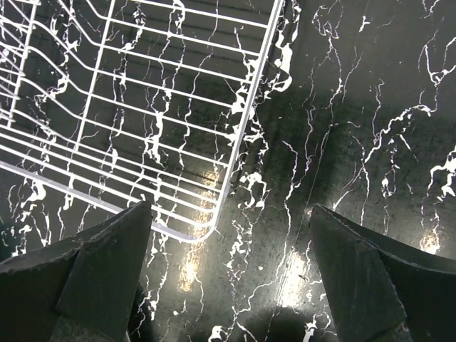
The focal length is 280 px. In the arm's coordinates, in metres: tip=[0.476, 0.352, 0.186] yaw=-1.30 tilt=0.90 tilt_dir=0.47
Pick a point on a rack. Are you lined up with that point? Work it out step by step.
Rack: at (111, 163)
Where the gripper would land if lowered straight down: (266, 191)
Error right in the image ≈ -0.198 m
Error up in the image ≈ 0.035 m
Image right, in the arm's axes = (cos(yaw), sin(yaw)) = (cos(-1.30), sin(-1.30)) = (0.267, -0.964)
Image up, in the arm's axes = (-sin(yaw), cos(yaw)) = (0.964, 0.267)
Move = error right · image right + error up · image up = -0.198 · (0.267, -0.964) + 0.035 · (0.964, 0.267) = (-0.019, 0.200) m
Target = tip + move = (0.476, 0.352) + (-0.019, 0.200) = (0.457, 0.552) m
Distance to move = √((-0.019)² + 0.200²) = 0.201 m
Lined up (within 0.02 m)? 0.201 ≥ 0.02, so no
